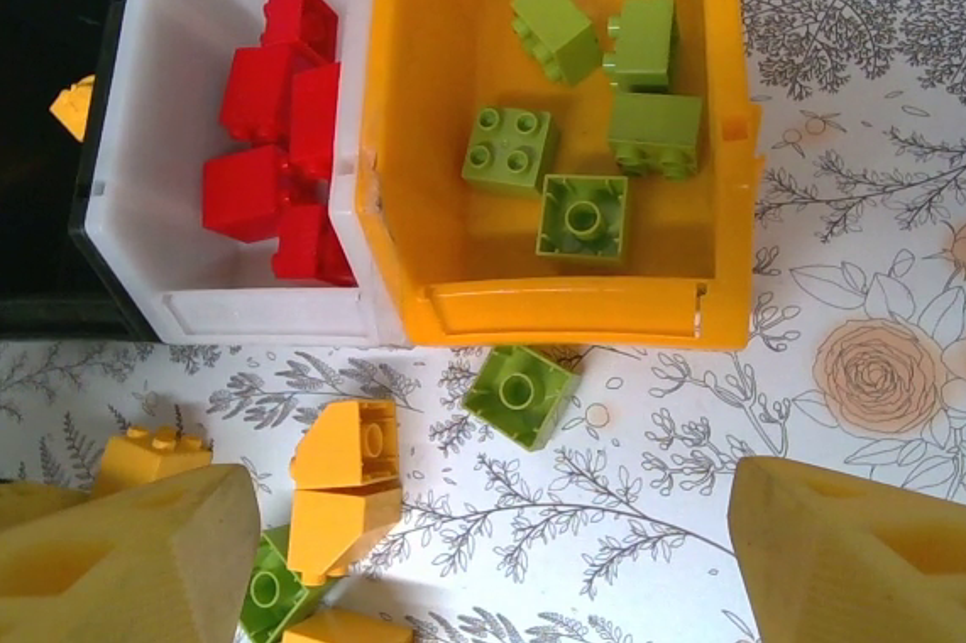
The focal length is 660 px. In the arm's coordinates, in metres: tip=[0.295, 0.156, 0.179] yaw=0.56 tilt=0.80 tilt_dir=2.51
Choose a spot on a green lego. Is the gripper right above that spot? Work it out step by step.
Green lego: pixel (554, 29)
Going straight down, the gripper lands at: (648, 455)
Error right in the image ~ -0.017 m
Error up in the image ~ 0.158 m
Image right, in the arm's axes = (cos(yaw), sin(yaw)) = (cos(0.56), sin(0.56)) = (0.847, 0.531)
Image up, in the arm's axes = (-sin(yaw), cos(yaw)) = (-0.531, 0.847)
Move = error right * image right + error up * image up = -0.017 * (0.847, 0.531) + 0.158 * (-0.531, 0.847) = (-0.098, 0.125) m
Goal = tip + move = (0.295, 0.156) + (-0.098, 0.125) = (0.197, 0.281) m
Distance to move = sqrt((-0.098)**2 + 0.125**2) = 0.159 m
Lined up (within 0.02 m)? 0.159 >= 0.02, so no
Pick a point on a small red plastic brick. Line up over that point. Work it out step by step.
Small red plastic brick: pixel (301, 19)
Going straight down, the gripper lands at: (648, 455)
Error right in the image ~ -0.136 m
Error up in the image ~ 0.194 m
Image right, in the arm's axes = (cos(yaw), sin(yaw)) = (cos(0.56), sin(0.56)) = (0.847, 0.531)
Image up, in the arm's axes = (-sin(yaw), cos(yaw)) = (-0.531, 0.847)
Move = error right * image right + error up * image up = -0.136 * (0.847, 0.531) + 0.194 * (-0.531, 0.847) = (-0.218, 0.092) m
Goal = tip + move = (0.295, 0.156) + (-0.218, 0.092) = (0.077, 0.248) m
Distance to move = sqrt((-0.218)**2 + 0.092**2) = 0.237 m
Already lined up (within 0.02 m)? 0.237 >= 0.02, so no
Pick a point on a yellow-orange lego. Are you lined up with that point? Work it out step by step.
Yellow-orange lego: pixel (136, 459)
Going straight down, the gripper lands at: (648, 455)
Error right in the image ~ -0.215 m
Error up in the image ~ 0.000 m
Image right, in the arm's axes = (cos(yaw), sin(yaw)) = (cos(0.56), sin(0.56)) = (0.847, 0.531)
Image up, in the arm's axes = (-sin(yaw), cos(yaw)) = (-0.531, 0.847)
Move = error right * image right + error up * image up = -0.215 * (0.847, 0.531) + 0.000 * (-0.531, 0.847) = (-0.182, -0.114) m
Goal = tip + move = (0.295, 0.156) + (-0.182, -0.114) = (0.113, 0.042) m
Distance to move = sqrt((-0.182)**2 + (-0.114)**2) = 0.215 m
Lined up (within 0.02 m)? 0.215 >= 0.02, so no
